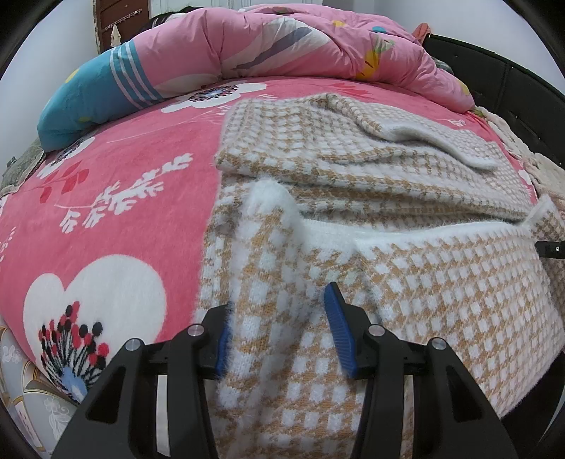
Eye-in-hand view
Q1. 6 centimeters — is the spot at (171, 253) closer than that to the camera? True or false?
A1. False

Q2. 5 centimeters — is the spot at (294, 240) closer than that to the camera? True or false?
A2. False

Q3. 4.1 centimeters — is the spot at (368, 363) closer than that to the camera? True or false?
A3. False

